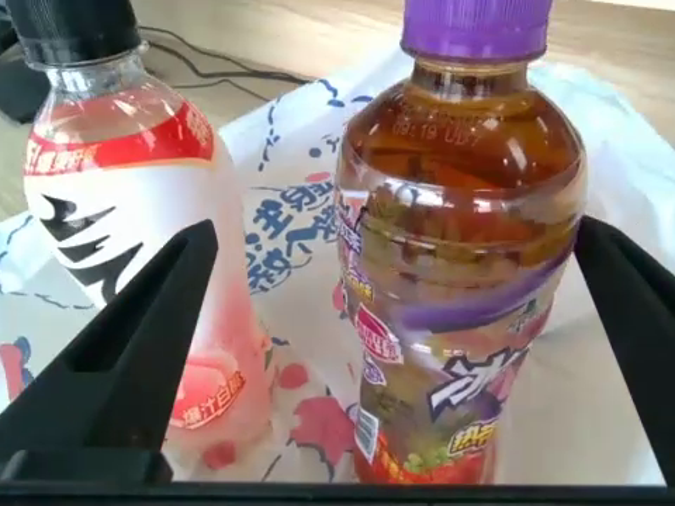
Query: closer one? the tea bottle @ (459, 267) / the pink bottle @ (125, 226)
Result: tea bottle
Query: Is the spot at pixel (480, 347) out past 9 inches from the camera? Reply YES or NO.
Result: NO
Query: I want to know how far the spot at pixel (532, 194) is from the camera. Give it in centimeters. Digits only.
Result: 8.6
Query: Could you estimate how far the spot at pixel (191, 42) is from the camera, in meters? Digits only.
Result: 0.723
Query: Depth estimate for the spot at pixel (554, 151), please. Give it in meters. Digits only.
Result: 0.088
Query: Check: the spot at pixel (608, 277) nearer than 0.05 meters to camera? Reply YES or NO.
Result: NO
